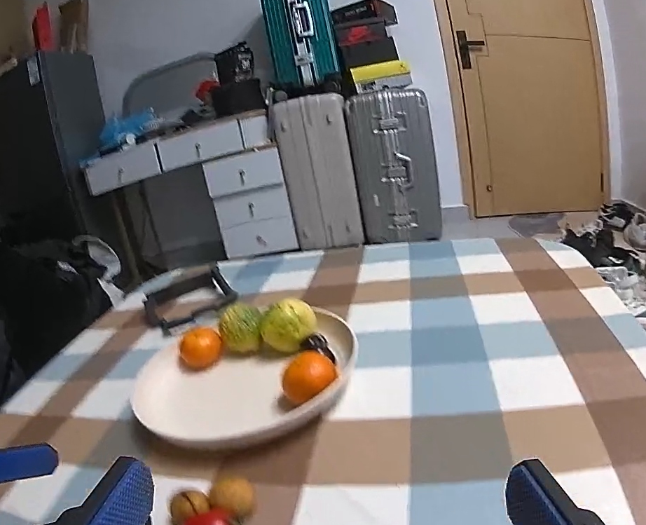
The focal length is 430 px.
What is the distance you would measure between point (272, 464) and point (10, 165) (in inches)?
96.13

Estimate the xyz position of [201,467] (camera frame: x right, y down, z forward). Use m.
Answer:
(-0.085, 0.138, 0.264)

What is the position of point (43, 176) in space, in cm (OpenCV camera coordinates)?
(-144.4, -52.2, 188.6)

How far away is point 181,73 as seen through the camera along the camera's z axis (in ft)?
7.017

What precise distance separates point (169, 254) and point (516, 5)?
244.4cm

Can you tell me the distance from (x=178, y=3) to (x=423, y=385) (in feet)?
8.280

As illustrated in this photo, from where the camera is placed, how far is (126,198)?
7.337 feet

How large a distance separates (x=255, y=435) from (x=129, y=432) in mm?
139

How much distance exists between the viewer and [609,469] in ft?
0.629

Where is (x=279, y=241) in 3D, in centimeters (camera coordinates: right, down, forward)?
(-19.9, -9.8, 197.1)

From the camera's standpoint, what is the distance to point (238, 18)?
2.062 meters

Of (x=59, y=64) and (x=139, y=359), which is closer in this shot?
(x=139, y=359)

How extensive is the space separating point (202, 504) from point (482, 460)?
0.169 metres

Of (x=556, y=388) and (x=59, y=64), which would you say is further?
(x=59, y=64)

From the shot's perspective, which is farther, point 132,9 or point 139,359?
point 132,9

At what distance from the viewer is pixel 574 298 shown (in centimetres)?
39.7

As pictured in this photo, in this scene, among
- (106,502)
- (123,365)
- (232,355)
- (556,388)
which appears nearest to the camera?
(106,502)

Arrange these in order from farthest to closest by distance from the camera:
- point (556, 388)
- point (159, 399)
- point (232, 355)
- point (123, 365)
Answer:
point (123, 365) > point (232, 355) > point (159, 399) > point (556, 388)

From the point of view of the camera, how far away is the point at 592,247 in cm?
146.3

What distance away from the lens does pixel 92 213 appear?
2.046 meters

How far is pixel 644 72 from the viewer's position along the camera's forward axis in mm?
1615

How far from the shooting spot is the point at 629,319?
338 millimetres

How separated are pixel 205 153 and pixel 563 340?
1780mm
